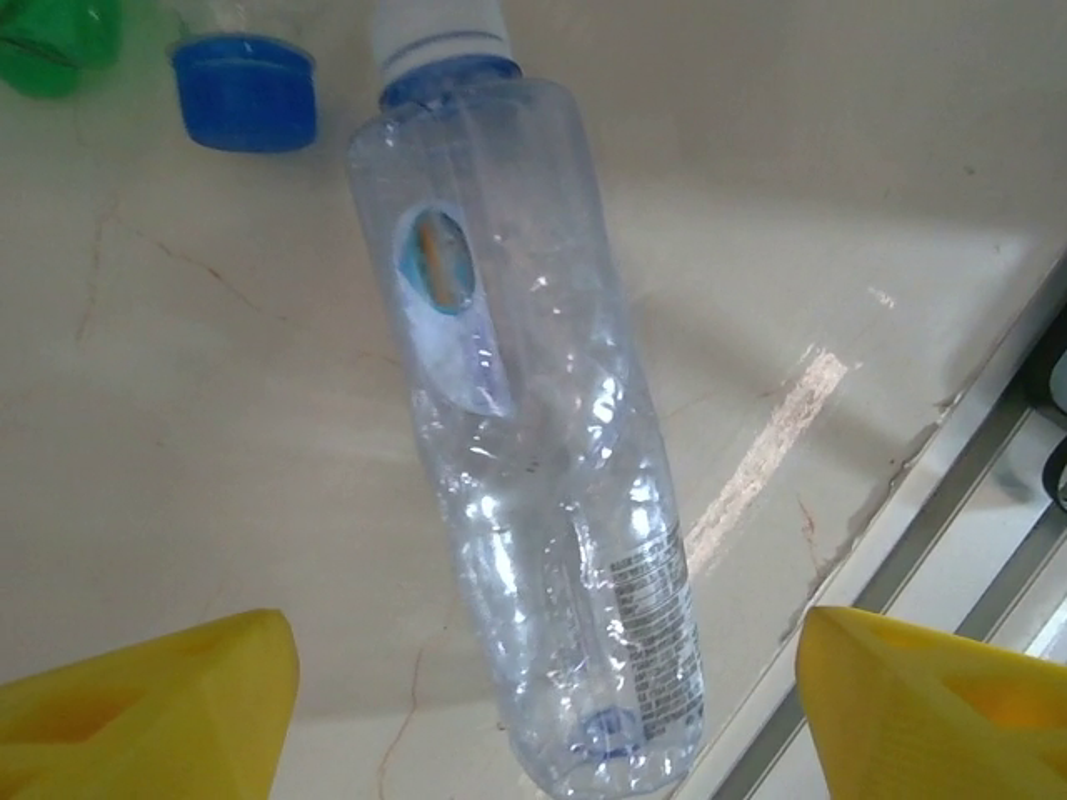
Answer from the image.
Suppose the green bottle located at <54, 40> gets nudged to the left in the picture; would it end up more centred?
=> No.
In a frame centered on the blue-capped bottle located at <475, 192> with image x pointing right, is the x coordinate of the green bottle located at <54, 40> positive or negative?
=> Negative.
Rotate the picture 90 degrees clockwise: which edge, top or bottom, is the blue cap located at <245, 87> now closer to?
=> Top.
If the robot was trying to centre the blue cap located at <245, 87>, did its aim overshoot to the right?
=> Yes.
